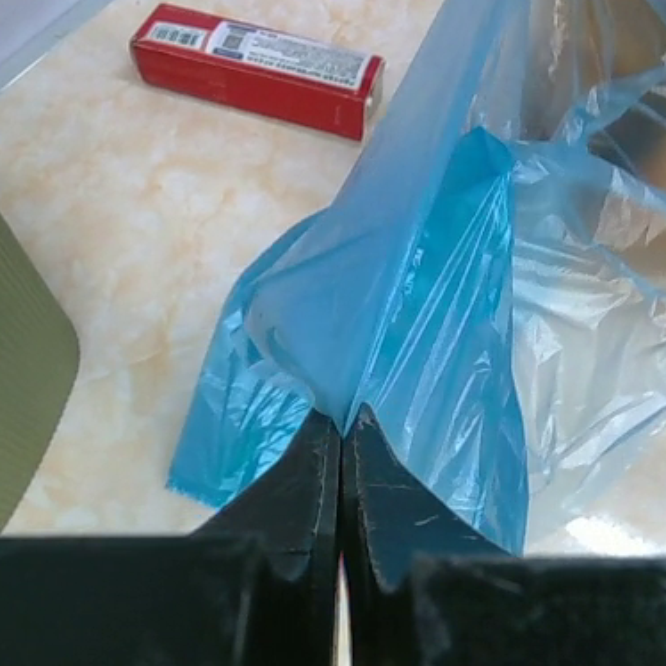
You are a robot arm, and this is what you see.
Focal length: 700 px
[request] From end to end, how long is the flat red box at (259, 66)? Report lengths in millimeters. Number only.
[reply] 192
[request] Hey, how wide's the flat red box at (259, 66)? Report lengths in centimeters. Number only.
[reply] 6.1
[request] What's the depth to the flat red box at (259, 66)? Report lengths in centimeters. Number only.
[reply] 50.8
